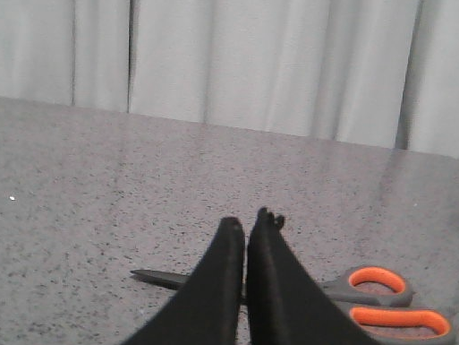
Along where the gripper points, the separation between its tips and the scissors at pixel (379, 310) is 0.12 metres.
To point right at the scissors at pixel (379, 310), I need to shift 0.08 metres right and 0.13 metres down.
